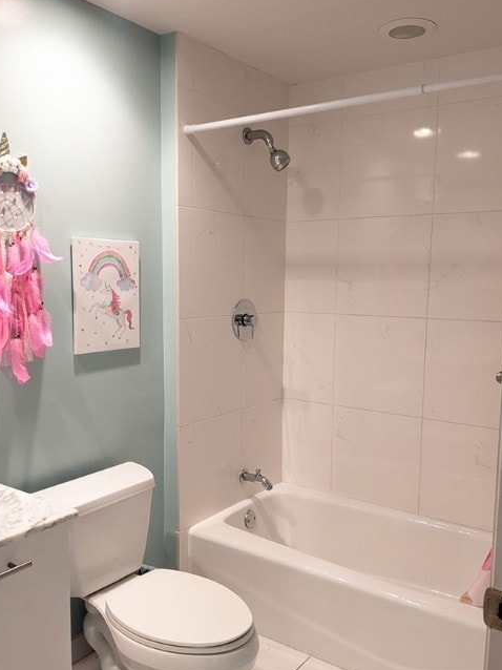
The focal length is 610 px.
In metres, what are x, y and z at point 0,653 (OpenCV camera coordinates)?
(-0.55, 0.69, 1.32)

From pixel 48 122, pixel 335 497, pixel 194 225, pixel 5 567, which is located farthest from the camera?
pixel 335 497

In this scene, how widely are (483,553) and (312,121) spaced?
2032 millimetres

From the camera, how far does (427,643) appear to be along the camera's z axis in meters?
1.99

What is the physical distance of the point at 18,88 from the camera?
1880mm

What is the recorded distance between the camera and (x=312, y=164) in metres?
2.90

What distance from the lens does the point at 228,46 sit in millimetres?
2439

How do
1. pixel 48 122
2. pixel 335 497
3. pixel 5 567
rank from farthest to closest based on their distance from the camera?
pixel 335 497 → pixel 48 122 → pixel 5 567

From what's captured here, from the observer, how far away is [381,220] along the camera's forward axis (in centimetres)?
271

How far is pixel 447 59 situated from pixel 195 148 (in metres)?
1.08

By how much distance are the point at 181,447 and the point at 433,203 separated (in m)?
1.45

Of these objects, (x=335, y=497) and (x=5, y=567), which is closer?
(x=5, y=567)

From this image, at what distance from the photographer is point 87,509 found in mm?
1941

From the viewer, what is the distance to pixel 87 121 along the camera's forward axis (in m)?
2.10

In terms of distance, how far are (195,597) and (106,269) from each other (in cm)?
114

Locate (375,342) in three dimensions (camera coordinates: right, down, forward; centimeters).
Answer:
(56, 4, 276)

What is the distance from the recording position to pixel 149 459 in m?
2.44

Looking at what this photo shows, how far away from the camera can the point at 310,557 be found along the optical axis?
7.55 feet

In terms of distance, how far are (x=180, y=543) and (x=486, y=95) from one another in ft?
7.03

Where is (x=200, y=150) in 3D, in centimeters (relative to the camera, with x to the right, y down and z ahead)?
(-20, -72, 245)

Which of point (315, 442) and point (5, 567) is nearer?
point (5, 567)

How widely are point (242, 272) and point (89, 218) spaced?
78 centimetres

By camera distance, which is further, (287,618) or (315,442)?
(315,442)
